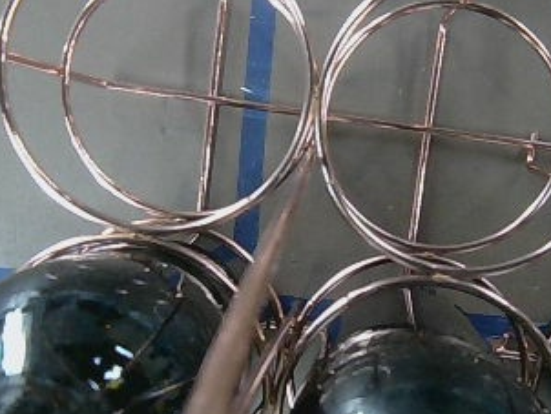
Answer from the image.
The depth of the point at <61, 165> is 35.9cm.
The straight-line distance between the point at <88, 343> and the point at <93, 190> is 18.2cm.
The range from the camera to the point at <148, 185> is 35.7cm.
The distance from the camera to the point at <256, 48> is 34.8cm.
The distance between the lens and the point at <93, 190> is 36.0cm.
